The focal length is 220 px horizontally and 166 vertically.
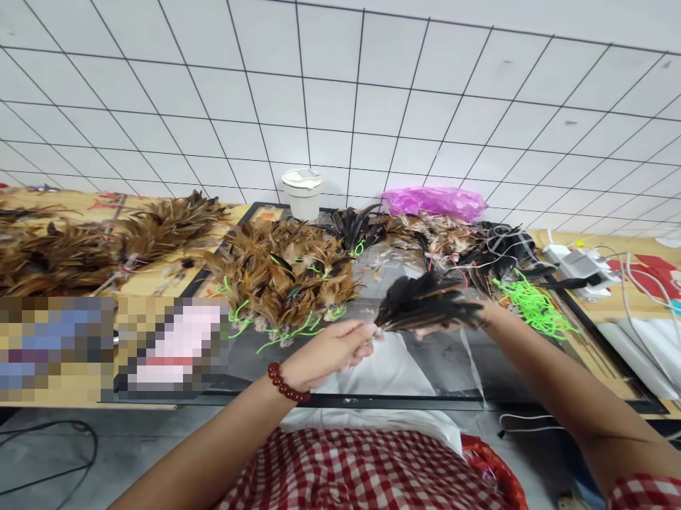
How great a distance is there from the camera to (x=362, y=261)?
1.716 ft

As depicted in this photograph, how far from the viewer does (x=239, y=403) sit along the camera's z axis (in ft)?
0.720

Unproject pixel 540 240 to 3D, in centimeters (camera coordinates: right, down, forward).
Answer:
(64.5, -6.4, 66.4)

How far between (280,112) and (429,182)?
39.4 cm

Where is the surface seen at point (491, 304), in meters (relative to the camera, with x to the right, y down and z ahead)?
(0.213, 0.092, 0.294)

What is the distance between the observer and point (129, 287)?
0.475 m

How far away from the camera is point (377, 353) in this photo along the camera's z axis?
471 millimetres

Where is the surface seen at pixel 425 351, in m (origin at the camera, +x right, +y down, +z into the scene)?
(0.425, 0.637, 1.068)

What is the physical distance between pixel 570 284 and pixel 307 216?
0.669 meters

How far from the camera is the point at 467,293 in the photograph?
18.27 inches

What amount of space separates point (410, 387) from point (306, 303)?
1.030 feet

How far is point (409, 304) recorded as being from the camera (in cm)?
27.6

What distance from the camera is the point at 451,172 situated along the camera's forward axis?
54.9 cm

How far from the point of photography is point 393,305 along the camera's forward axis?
289mm

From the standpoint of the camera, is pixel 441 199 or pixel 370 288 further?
pixel 441 199

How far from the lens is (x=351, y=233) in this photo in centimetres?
53.7

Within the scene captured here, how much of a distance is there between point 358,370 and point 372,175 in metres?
0.611

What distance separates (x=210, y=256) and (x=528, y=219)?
89.6cm

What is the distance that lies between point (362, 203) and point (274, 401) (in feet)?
1.935
